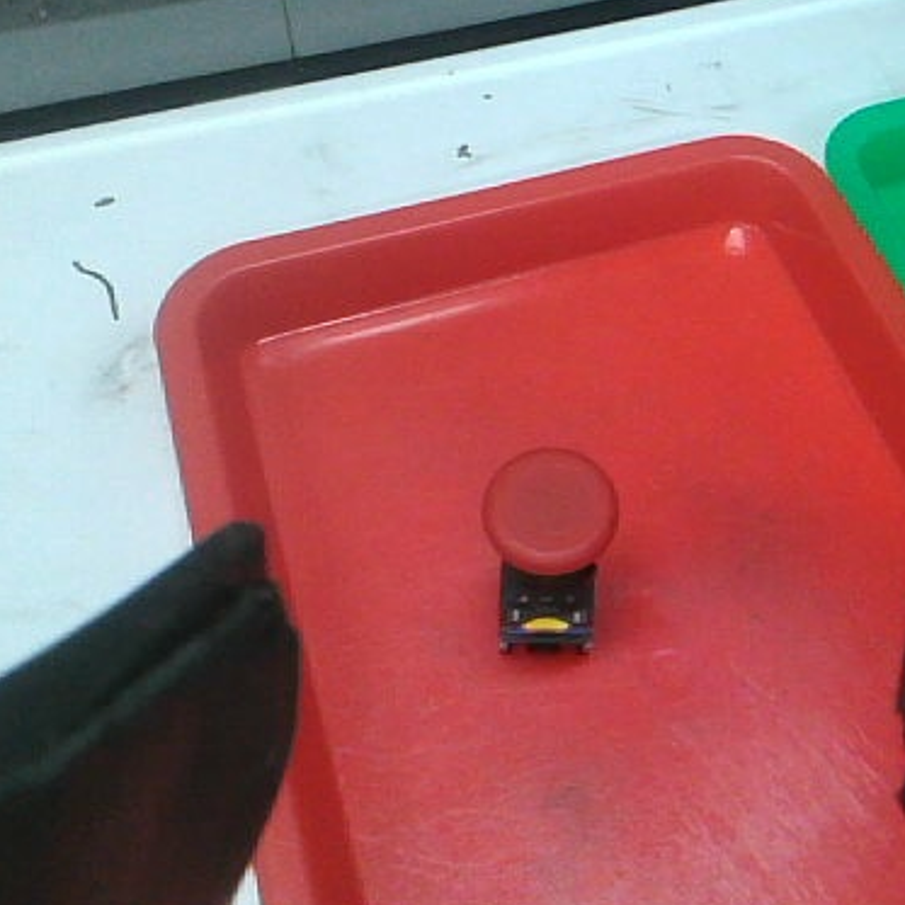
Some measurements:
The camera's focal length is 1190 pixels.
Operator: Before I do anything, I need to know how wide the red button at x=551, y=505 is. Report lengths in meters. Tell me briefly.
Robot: Side to side, the width of the red button at x=551, y=505 is about 0.037 m.
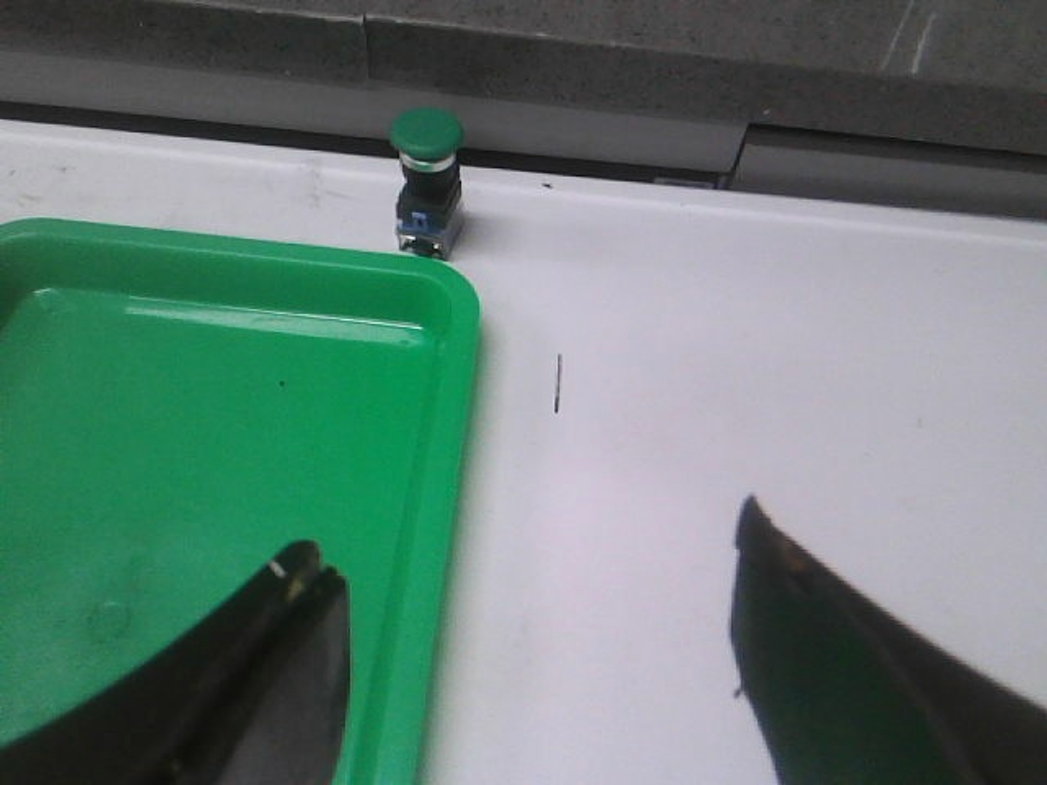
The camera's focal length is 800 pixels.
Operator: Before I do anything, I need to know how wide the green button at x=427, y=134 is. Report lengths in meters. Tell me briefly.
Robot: Side to side, the width of the green button at x=427, y=134 is about 0.037 m.
